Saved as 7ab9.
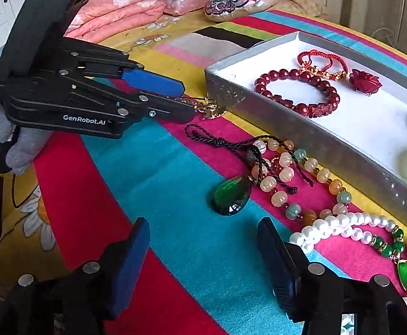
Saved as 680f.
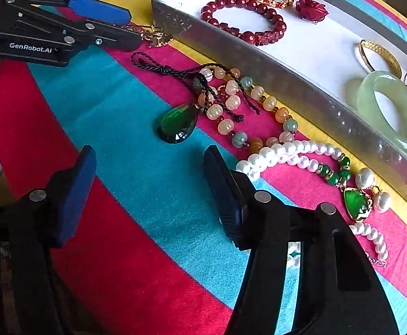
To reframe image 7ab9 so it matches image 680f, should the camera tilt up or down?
down
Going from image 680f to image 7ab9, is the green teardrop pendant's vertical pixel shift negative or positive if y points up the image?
negative
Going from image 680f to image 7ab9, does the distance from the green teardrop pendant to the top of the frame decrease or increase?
increase
